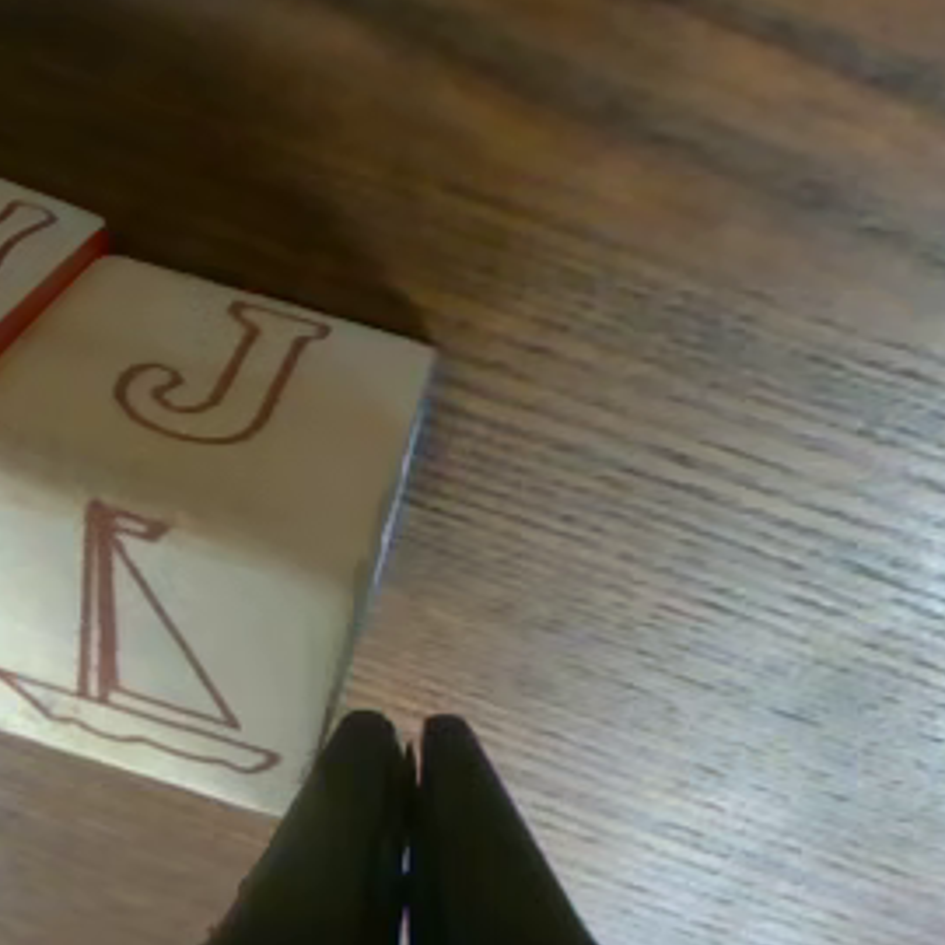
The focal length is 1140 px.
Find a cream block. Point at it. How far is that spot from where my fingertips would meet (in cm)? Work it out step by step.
Where the fingertips would meet: pixel (397, 770), depth ≈ 9.5 cm
Cream block: pixel (173, 446), depth ≈ 8.0 cm
Forward = object depth − fingertip depth = 8.0 − 9.5 = -1.5 cm
Right of the fingertips ≈ -1.6 cm
Down from the fingertips ≈ -2.8 cm
Distance = √(forward² + right² + down²) = √((-1.5)² + (-1.6)² + (-2.8)²) = 3.6 cm
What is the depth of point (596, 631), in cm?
11.1
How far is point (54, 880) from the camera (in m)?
0.151
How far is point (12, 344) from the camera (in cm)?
8.4
